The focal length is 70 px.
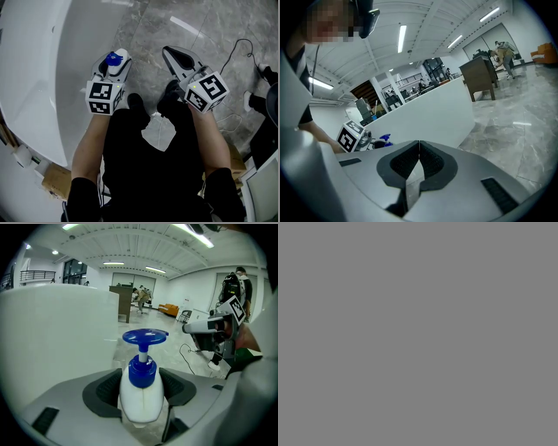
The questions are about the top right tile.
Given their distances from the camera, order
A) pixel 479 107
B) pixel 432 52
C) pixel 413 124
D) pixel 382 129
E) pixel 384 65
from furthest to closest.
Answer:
1. pixel 432 52
2. pixel 384 65
3. pixel 479 107
4. pixel 413 124
5. pixel 382 129

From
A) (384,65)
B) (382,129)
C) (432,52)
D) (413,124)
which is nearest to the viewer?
(382,129)

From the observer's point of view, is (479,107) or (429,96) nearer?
(429,96)

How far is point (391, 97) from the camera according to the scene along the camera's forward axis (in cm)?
327.4

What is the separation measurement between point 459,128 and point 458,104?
226mm

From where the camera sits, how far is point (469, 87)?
1085 mm

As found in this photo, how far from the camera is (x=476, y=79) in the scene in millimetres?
894

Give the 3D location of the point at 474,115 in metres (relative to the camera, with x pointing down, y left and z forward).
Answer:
(0.096, -0.794, 0.785)

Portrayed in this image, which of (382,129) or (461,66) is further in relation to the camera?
(461,66)

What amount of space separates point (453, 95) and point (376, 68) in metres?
3.87

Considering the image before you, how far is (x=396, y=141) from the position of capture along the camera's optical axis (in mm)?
345

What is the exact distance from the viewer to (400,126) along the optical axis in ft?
1.17

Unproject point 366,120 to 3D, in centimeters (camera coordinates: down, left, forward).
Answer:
(45.3, 218.9, 225.5)

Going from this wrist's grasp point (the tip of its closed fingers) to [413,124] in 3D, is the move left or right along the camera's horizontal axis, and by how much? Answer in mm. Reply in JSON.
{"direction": "left", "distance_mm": 33}

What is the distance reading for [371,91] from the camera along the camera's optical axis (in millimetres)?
3579

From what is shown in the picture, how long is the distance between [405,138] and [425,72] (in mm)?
6115

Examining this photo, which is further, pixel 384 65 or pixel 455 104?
pixel 384 65

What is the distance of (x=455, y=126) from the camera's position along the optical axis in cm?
51.5

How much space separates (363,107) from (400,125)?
372.9 centimetres

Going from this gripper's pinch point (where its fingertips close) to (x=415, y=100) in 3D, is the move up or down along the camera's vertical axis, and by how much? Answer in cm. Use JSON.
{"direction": "up", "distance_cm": 10.2}

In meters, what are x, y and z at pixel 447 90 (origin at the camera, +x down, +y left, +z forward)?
(-0.146, -0.214, 0.485)

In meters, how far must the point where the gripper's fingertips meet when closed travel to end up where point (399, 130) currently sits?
0.28

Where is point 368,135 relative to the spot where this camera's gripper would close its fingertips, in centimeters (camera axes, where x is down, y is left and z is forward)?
(3.2, 15.6, 6.4)

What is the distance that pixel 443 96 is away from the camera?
47.2 centimetres

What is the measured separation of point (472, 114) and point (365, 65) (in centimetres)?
387.9

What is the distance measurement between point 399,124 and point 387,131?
74 millimetres

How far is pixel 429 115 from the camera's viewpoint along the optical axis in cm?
42.6
